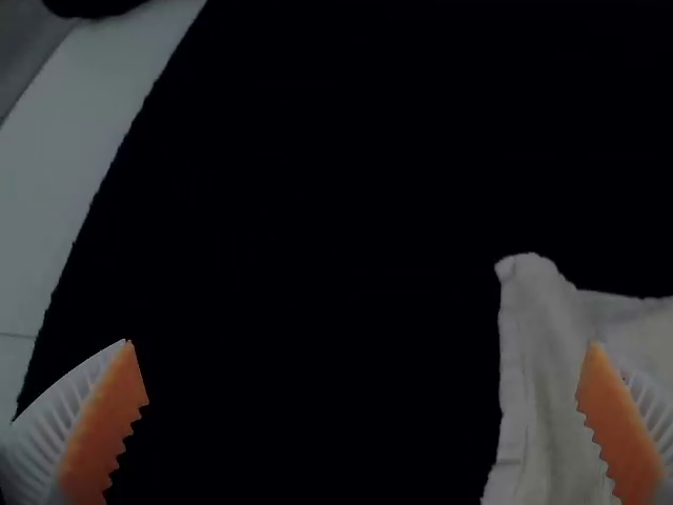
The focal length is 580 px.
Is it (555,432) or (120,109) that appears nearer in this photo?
(555,432)

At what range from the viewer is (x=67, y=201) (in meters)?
0.395

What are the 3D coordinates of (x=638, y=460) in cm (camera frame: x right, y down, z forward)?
(5.2, 3.8, 9.4)

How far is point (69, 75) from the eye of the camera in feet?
1.706

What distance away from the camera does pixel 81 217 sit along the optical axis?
1.255 feet

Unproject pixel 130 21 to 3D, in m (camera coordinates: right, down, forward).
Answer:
(-0.279, -0.285, 0.575)

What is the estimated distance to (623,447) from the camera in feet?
0.333

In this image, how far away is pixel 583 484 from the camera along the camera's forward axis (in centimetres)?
22.4

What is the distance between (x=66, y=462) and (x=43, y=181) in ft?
1.345

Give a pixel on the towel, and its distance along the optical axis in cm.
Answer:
[547,368], 26.5 cm

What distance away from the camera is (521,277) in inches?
11.45

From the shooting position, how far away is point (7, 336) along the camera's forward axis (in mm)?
328

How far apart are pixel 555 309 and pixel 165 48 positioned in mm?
453

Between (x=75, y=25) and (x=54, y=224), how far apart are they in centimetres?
39.4

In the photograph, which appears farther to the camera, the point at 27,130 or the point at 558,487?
the point at 27,130

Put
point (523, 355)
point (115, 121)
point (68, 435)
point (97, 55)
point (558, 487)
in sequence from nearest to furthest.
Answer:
point (68, 435) < point (558, 487) < point (523, 355) < point (115, 121) < point (97, 55)

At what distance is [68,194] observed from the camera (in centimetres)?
40.0

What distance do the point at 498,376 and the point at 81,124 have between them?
0.414 m
